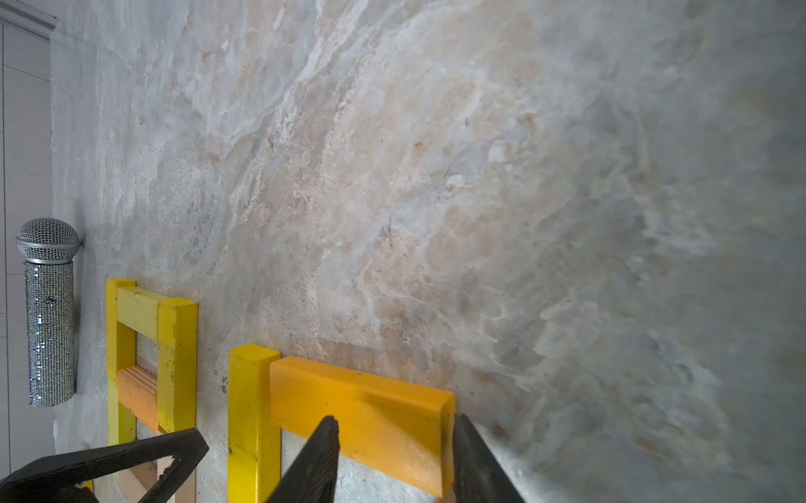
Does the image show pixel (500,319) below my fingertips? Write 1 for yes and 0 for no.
0.
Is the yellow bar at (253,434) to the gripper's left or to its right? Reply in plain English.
Relative to the end effector, the yellow bar at (253,434) falls on the left.
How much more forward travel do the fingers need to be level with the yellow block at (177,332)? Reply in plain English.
Ignoring sideways offset, the yellow block at (177,332) is ahead of the fingertips along the gripper's pointing direction by 9.8 centimeters.
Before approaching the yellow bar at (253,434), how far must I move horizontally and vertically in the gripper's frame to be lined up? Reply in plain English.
Aligning the claw with the yellow bar at (253,434) in the gripper frame takes 7.4 centimeters left and 5.4 centimeters down.
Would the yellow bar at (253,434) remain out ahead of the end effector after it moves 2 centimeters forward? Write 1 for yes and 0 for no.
1
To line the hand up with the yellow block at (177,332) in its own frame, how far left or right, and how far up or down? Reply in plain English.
The sideways and vertical offset from the gripper's axis to the yellow block at (177,332) is 15.4 centimeters left and 4.2 centimeters down.
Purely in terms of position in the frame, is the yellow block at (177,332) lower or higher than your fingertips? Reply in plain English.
In the frame, the yellow block at (177,332) appears higher than the fingertips.
